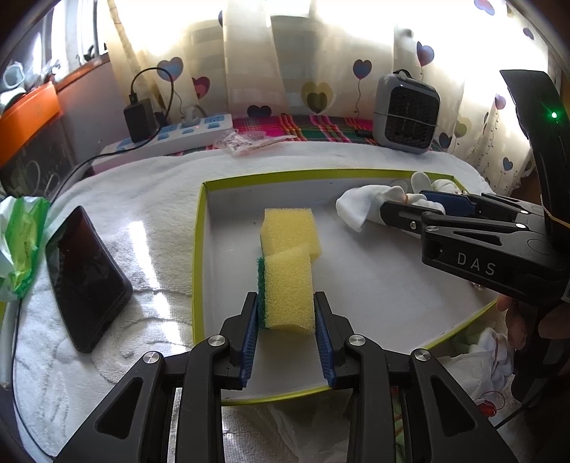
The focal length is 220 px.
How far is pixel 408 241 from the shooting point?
170 millimetres

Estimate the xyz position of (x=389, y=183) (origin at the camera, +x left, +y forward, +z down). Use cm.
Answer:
(-10.2, 19.1, -5.7)

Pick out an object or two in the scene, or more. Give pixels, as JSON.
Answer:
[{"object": "black phone", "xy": [86, 274]}, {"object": "green plastic bag", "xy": [21, 242]}]

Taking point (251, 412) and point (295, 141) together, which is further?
point (295, 141)

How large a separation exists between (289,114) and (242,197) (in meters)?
0.307

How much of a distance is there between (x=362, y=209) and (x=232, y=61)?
1.066 feet

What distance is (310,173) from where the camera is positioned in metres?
0.174

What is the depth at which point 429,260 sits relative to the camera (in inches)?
3.69

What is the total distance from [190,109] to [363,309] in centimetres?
37.0

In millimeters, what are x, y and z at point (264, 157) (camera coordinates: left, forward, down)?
(24, 249, -102)

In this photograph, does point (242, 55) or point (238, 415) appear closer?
point (238, 415)

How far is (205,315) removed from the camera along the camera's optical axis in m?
0.109

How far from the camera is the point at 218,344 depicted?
0.074m

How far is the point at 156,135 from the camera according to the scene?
0.278 meters

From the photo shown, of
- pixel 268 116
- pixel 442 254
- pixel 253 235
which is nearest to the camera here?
pixel 442 254

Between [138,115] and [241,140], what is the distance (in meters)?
0.183

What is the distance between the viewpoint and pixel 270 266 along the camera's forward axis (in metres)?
0.116

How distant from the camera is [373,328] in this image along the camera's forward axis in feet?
0.407
